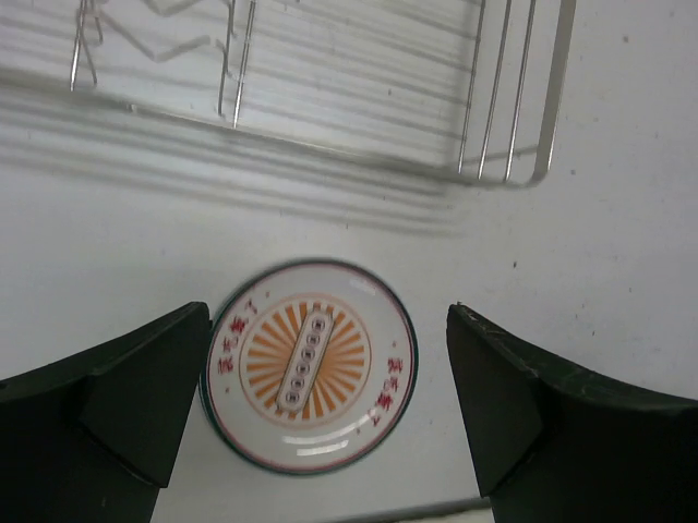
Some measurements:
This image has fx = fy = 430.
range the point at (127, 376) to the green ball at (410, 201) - Can't see any green ball
